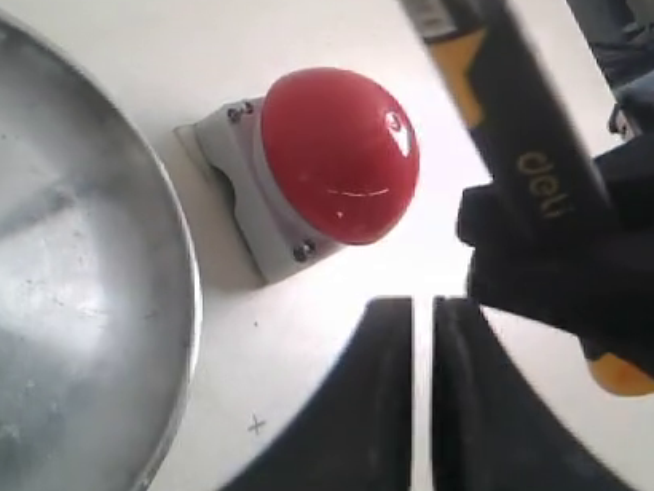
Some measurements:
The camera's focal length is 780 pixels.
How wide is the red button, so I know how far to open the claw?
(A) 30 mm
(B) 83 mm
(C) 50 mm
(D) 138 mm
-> (B)
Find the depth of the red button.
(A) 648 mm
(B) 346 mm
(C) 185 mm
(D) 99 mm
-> (B)
